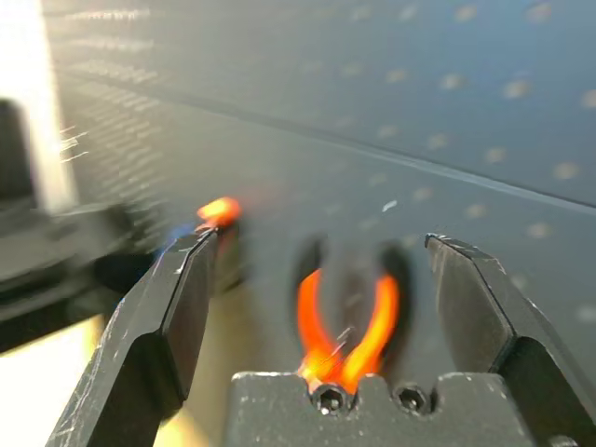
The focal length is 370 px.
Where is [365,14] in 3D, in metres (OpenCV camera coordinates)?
(0.038, -0.106, 0.182)

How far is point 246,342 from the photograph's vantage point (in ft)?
1.088

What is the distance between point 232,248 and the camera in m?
0.310

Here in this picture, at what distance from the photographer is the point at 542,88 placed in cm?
13.8

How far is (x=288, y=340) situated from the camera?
0.935ft

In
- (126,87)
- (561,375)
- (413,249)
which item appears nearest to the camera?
(561,375)

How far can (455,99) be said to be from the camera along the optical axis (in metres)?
0.161

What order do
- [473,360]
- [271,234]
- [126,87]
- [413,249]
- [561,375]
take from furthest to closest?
[126,87], [271,234], [413,249], [473,360], [561,375]

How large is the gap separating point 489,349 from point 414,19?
14.8 cm

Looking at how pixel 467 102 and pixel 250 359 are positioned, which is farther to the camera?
pixel 250 359

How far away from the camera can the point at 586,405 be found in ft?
0.208

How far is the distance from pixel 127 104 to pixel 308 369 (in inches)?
13.10

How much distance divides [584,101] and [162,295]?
0.510 ft

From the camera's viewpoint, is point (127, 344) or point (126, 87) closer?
point (127, 344)

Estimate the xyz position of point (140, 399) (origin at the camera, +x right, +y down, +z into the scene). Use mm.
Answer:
(-32, 38, 79)

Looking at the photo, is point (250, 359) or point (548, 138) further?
point (250, 359)

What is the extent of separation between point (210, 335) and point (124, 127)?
0.248 m

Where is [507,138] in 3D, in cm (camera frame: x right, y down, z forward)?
(9.0, -3.6, 15.0)

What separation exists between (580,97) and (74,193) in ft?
2.221

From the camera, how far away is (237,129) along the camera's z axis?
270 mm

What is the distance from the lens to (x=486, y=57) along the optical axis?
5.86 inches

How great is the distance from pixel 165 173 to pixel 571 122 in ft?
1.065

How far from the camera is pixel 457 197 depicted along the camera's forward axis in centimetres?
16.8
